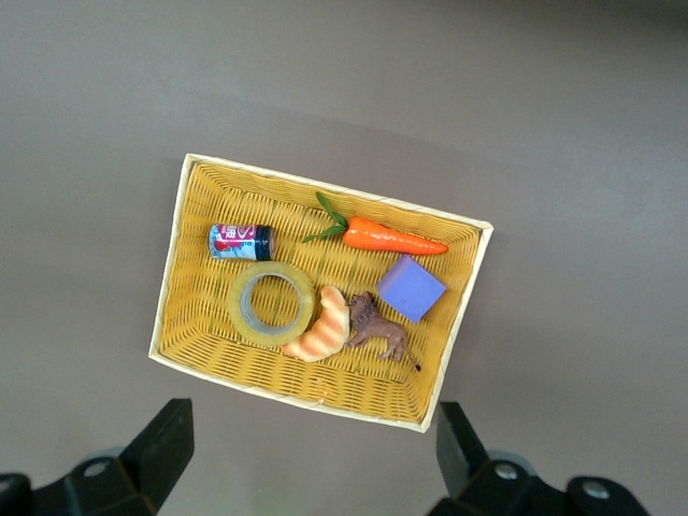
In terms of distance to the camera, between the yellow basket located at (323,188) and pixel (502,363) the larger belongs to pixel (502,363).
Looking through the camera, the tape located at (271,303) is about 23.6 inches away.
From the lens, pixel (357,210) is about 21.4 inches away.
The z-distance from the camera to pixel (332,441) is 24.9 inches.
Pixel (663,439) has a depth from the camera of 24.3 inches.
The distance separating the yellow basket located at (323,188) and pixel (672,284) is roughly 20.1 inches.
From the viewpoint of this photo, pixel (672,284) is 23.0 inches away.
